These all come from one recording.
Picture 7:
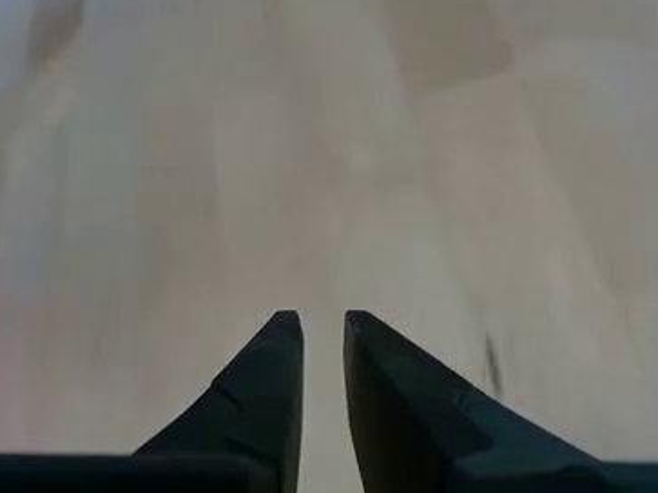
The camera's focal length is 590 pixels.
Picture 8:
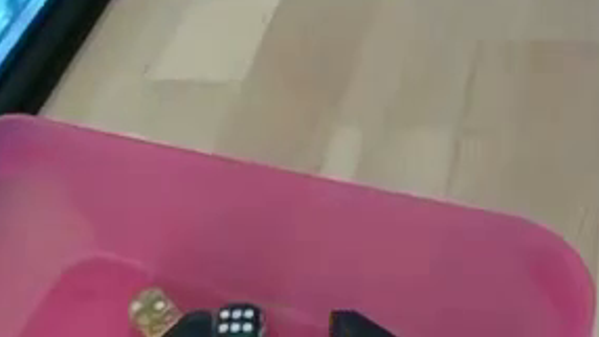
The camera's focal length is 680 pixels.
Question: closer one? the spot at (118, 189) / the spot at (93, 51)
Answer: The spot at (118, 189).

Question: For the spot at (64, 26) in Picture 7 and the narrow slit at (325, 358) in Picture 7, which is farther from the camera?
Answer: The spot at (64, 26) in Picture 7.

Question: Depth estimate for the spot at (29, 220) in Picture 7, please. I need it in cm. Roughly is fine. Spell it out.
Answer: Thirty-two centimetres.

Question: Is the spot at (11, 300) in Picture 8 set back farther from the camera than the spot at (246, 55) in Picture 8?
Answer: Nope.

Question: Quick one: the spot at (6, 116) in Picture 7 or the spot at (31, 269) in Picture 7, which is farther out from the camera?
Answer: The spot at (6, 116) in Picture 7.

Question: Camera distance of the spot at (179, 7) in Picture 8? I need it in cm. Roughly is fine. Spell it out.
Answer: Thirty-seven centimetres.

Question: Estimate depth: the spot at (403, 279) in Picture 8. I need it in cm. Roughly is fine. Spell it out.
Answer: Twenty centimetres.

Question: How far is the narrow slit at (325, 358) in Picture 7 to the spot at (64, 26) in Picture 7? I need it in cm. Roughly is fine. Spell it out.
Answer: Thirty-one centimetres.

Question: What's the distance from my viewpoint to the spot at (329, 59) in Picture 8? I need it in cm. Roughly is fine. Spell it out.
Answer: Thirty-two centimetres.

